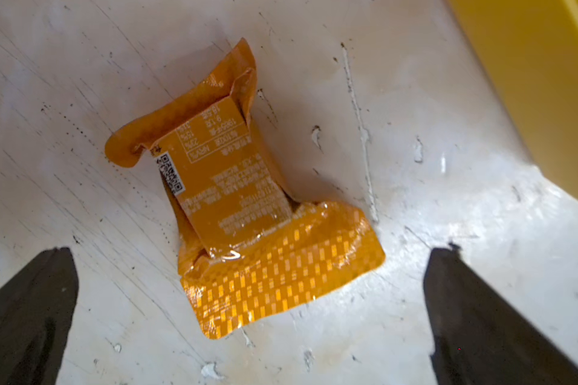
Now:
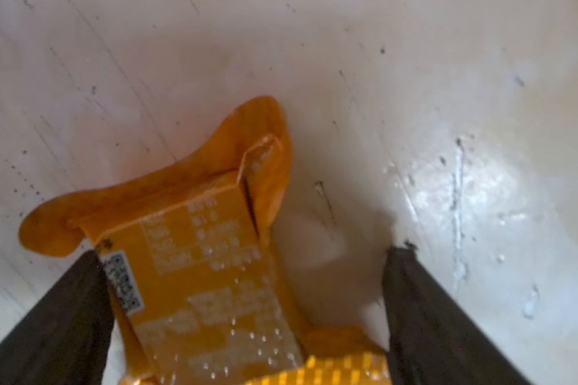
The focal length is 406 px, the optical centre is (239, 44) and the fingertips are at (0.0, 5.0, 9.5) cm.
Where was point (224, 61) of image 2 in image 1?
[188, 20]
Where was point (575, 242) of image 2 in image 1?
[436, 100]
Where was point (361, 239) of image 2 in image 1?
[294, 124]
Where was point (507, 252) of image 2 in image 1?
[392, 116]
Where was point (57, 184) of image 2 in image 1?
[93, 123]
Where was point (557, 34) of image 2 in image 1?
out of view
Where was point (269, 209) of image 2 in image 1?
[248, 108]
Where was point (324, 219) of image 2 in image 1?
[268, 115]
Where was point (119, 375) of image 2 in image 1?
[176, 255]
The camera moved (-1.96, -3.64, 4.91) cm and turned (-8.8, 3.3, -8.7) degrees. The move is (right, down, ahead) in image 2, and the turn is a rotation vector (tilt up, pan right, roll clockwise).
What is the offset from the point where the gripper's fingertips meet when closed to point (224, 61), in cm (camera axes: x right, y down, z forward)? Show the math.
In image 1: (188, 20)
Lens distortion: small
Corrected for the turn = (188, 20) rotated by (8.8, -3.3, 8.7) degrees = (172, -54)
Disparity in y = -54 - 61 = -115 px
Pixels from centre = -54 - 44 = -98 px
Depth = (focal length · move down - pixels from centre · move ahead) / disparity = (406 · (-3.64) - (-98) · 4.91) / (-115) = (-1477.84 - (-481.18)) / (-115) = -996.66 / (-115) = 8.7 cm
Right of the camera = (x - centre x) · depth / focal length = (224 - 239) · 8.7 / 406 = -0.3 cm
Down from the camera = (y - centre y) · depth / focal length = (61 - 44) · 8.7 / 406 = 0.4 cm
Offset = (right, down, depth) - fingertips = (-0.3, 0.4, 8.7) - (0.0, 5.0, 9.5) = (-0.3, -4.6, -0.8) cm
Between the fingers? no
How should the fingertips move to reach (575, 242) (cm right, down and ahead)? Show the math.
In image 1: (436, 100)
Lens distortion: small
Corrected for the turn = (436, 100) rotated by (8.8, -3.3, 8.7) degrees = (400, 63)
Disparity in y = 63 - 242 = -179 px
Pixels from centre = 63 - 44 = 19 px
Depth = (focal length · move down - pixels from centre · move ahead) / disparity = (406 · (-3.64) - 19 · 4.91) / (-179) = (-1477.84 - 93.29) / (-179) = -1571.13 / (-179) = 8.8 cm
Right of the camera ≈ 7.3 cm
Down from the camera ≈ 4.0 cm
Offset = (right, down, depth) - fingertips = (7.3, 4.0, 8.8) - (0.0, 5.0, 9.5) = (7.3, -1.0, -0.7) cm
Between the fingers? no
